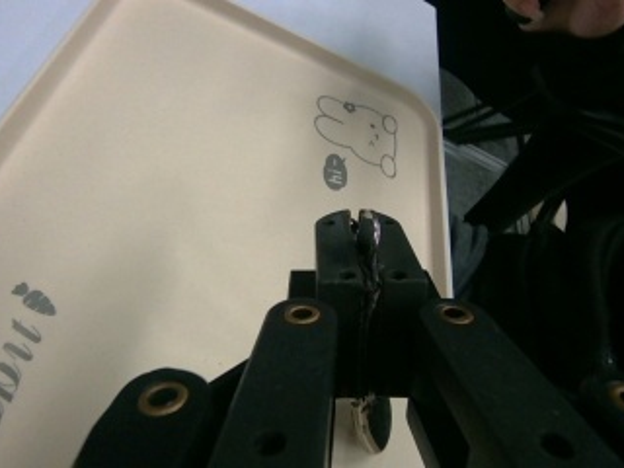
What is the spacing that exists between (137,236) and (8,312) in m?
0.064

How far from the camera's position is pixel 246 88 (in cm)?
30.1

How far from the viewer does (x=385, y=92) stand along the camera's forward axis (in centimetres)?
36.4

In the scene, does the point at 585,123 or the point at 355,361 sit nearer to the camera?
the point at 355,361

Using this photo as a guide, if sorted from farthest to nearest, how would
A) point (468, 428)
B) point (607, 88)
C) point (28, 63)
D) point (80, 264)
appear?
point (607, 88) → point (28, 63) → point (80, 264) → point (468, 428)

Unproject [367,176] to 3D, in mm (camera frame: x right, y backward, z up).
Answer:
(41, -310, 42)

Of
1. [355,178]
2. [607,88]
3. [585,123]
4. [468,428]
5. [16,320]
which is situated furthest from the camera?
[585,123]

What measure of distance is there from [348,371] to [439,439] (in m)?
0.022

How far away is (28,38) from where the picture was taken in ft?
0.816

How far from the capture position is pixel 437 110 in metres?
0.395

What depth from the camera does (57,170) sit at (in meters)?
0.216

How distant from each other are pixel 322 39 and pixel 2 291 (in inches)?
12.07

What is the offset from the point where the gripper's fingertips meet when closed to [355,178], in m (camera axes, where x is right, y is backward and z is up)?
(0.021, -0.190, 0.047)

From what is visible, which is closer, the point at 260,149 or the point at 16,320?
the point at 16,320

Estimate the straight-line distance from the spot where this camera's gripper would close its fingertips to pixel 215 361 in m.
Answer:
0.120

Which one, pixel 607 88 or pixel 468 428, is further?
pixel 607 88

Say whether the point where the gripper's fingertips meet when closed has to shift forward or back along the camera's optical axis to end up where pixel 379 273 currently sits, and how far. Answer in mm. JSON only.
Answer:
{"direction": "back", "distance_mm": 29}

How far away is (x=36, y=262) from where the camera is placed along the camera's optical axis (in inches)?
7.55

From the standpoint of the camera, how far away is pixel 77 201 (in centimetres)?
21.3

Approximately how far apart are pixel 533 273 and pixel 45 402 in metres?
0.370

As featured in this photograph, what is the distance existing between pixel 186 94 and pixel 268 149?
63 mm

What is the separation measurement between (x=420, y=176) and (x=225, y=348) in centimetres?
20.7

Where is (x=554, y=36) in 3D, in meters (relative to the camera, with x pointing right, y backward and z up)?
(0.189, -0.326, 0.154)

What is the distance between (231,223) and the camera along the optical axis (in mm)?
244

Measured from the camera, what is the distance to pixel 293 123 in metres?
0.304

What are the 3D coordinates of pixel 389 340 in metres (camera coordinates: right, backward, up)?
(0.015, -0.083, -0.021)

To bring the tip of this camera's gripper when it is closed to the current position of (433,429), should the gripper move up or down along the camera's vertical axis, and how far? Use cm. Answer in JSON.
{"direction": "down", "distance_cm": 2.6}
